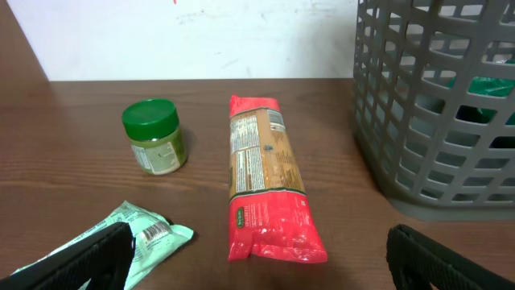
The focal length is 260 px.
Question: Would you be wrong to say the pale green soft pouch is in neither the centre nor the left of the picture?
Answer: Yes

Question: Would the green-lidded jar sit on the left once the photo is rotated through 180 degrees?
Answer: No

